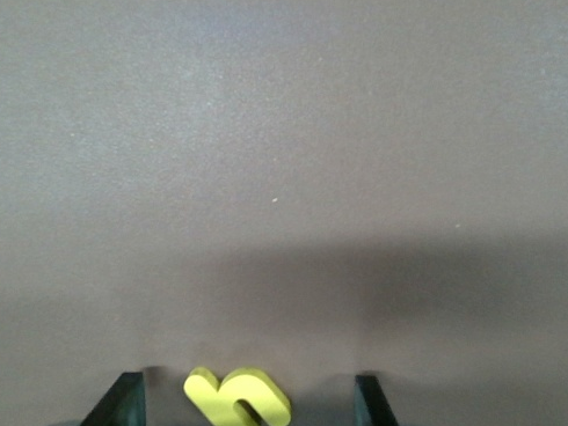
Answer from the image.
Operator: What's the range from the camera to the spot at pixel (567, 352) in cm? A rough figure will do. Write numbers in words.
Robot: Fifteen centimetres.
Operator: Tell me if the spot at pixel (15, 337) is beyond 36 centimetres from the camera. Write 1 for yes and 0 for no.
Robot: 0
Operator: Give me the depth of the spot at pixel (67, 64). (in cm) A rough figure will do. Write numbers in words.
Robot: Fifteen centimetres.
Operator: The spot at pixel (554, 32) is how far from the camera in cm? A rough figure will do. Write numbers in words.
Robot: Fifteen centimetres.
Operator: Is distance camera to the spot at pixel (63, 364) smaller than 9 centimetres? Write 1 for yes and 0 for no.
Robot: 0
